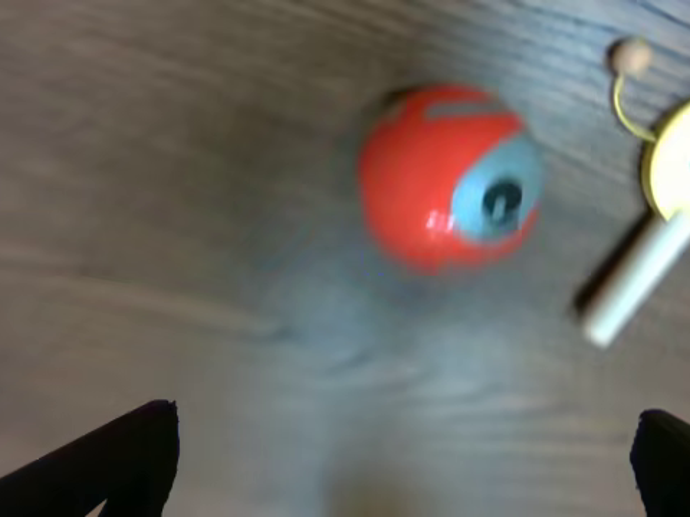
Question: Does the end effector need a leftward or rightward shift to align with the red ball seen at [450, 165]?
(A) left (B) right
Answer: (B) right

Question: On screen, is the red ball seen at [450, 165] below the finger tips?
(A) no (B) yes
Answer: (A) no

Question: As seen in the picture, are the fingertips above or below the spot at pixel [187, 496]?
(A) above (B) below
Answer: (A) above

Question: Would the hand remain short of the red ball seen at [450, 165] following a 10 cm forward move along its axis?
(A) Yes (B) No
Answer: (B) No

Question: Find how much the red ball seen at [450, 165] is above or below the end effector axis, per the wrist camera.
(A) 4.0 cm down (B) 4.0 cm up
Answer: (B) 4.0 cm up

